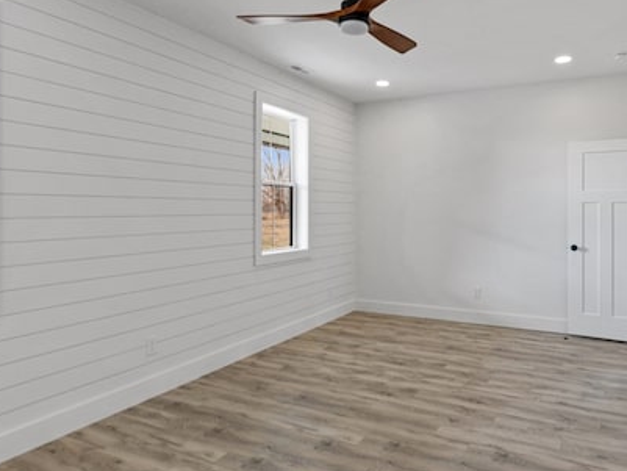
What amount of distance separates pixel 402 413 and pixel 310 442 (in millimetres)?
674

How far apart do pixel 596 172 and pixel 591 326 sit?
63.9 inches

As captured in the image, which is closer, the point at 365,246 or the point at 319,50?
the point at 319,50

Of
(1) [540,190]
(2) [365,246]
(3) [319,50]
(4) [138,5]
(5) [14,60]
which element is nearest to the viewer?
(5) [14,60]

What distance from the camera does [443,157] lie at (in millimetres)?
5613

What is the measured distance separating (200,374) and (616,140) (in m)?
4.55

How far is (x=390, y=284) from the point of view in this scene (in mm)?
6075

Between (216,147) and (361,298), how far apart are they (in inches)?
121

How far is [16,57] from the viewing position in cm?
282

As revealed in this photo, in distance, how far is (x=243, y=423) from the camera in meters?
3.16

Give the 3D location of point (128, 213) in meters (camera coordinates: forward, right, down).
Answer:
(3.46, -1.25, -0.16)

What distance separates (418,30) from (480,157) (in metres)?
2.21

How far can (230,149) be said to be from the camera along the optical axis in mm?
4265

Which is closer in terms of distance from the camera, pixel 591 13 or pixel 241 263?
pixel 591 13

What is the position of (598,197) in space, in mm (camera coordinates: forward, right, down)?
(4567, 2990, -392)

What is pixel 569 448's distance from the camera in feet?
8.42

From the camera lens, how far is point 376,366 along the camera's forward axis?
4.09 m

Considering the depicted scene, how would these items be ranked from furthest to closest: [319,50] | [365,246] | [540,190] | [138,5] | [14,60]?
[365,246], [540,190], [319,50], [138,5], [14,60]

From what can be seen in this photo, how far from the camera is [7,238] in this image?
2824mm

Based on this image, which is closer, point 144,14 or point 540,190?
point 144,14

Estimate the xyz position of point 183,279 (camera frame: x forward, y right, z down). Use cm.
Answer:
(389, -99, 33)

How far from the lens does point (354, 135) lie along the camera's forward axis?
6.21 metres

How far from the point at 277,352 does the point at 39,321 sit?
6.91ft
